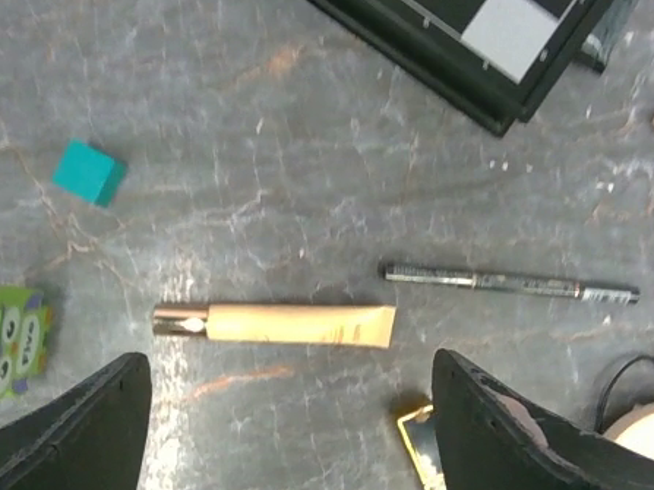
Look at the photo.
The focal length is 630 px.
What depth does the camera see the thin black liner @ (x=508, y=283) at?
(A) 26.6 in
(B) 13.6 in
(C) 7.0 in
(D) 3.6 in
B

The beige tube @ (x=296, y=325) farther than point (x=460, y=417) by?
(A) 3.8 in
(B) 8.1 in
B

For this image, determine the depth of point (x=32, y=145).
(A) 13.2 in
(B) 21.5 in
A

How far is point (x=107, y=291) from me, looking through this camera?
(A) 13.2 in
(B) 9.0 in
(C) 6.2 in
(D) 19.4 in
A

